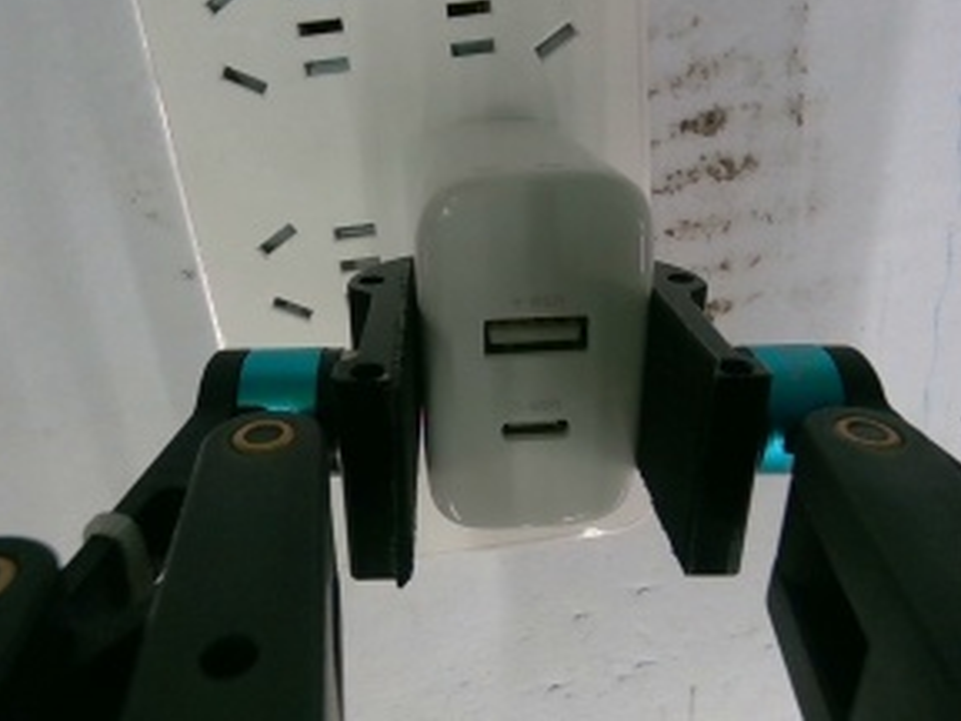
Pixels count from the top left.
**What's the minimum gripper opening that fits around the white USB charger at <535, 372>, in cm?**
About 2.9 centimeters.

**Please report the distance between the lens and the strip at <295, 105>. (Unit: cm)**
About 12.6 centimeters.

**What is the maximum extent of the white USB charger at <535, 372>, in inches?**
About 2.0 inches.

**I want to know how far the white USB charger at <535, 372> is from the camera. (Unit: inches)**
About 3.8 inches.

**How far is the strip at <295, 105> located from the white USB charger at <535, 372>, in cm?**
About 6.6 centimeters.

